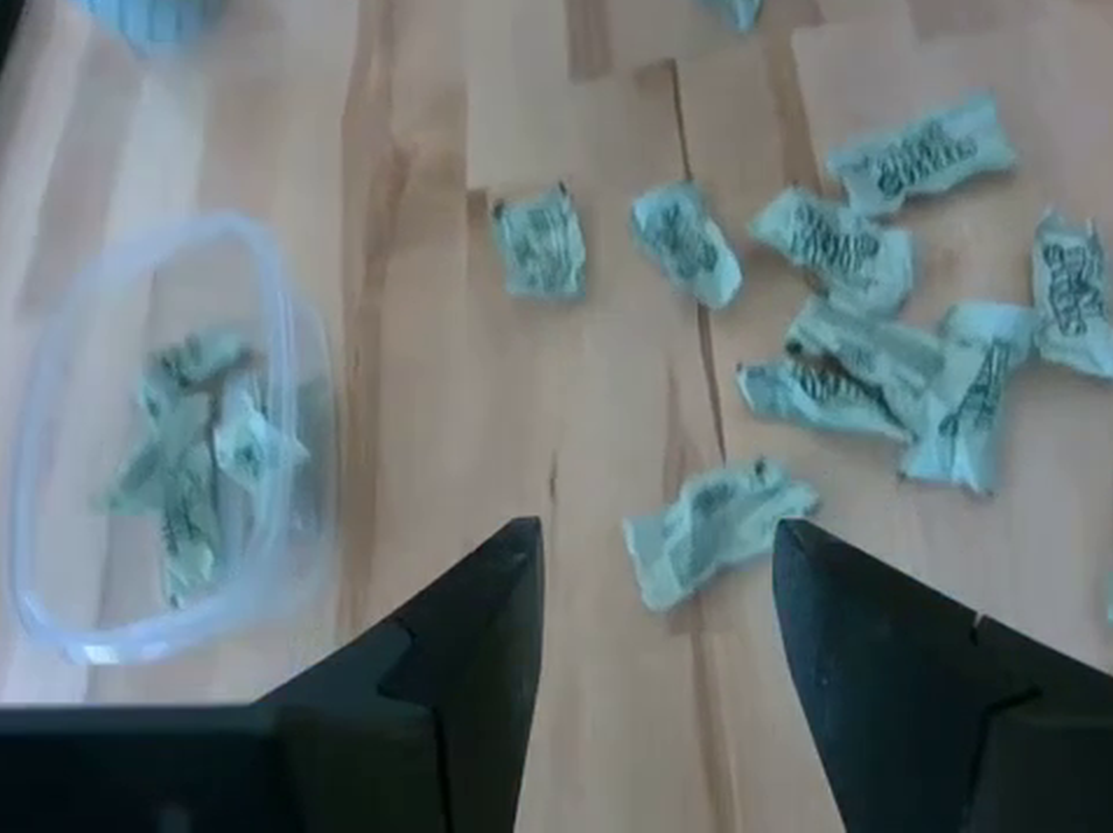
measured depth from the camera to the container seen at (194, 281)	32 cm
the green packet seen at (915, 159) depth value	25 cm
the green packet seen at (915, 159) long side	5 cm
